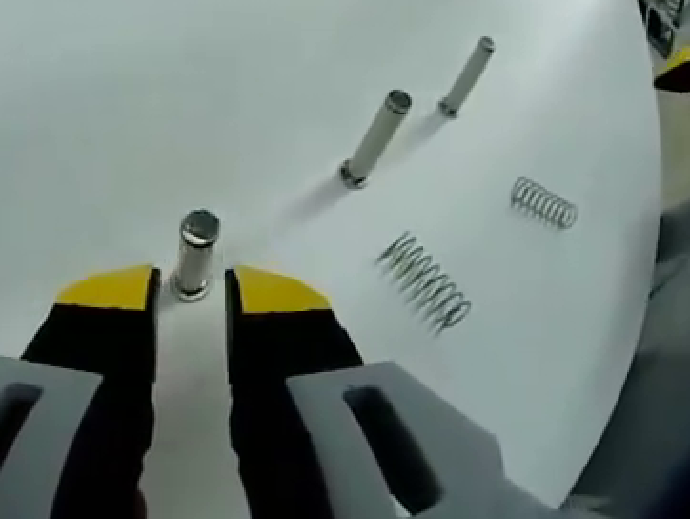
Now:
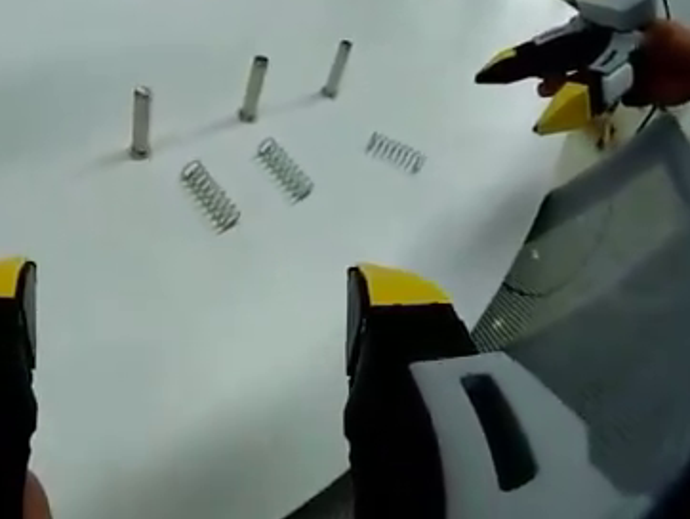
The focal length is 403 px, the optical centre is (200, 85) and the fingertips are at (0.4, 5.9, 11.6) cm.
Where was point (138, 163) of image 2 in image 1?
[191, 305]
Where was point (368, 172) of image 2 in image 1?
[519, 250]
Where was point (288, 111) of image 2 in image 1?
[406, 155]
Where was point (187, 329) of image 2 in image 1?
out of view
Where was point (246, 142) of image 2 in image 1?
[361, 229]
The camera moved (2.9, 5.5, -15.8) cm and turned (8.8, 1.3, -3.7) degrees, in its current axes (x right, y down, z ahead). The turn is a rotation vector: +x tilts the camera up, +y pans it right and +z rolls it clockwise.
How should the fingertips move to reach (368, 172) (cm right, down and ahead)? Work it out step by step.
Match in image 1: (519, 250)
Lens distortion: too large to triangulate
Estimated depth ≈ 30.4 cm
Right of the camera ≈ 13.8 cm
Down from the camera ≈ 7.1 cm
Offset = (right, down, depth) - fingertips = (13.8, 7.1, 30.4) - (0.4, 5.9, 11.6) = (13.4, 1.2, 18.8) cm
Between the fingers? no
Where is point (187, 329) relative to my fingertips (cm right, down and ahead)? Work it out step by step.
Match in image 1: out of view, so can't triangulate
Estimated depth ≈ 19.0 cm
Right of the camera ≈ -0.7 cm
Down from the camera ≈ 13.2 cm
Offset = (right, down, depth) - fingertips = (-0.7, 13.2, 19.0) - (0.4, 5.9, 11.6) = (-1.1, 7.3, 7.4) cm
Between the fingers? no
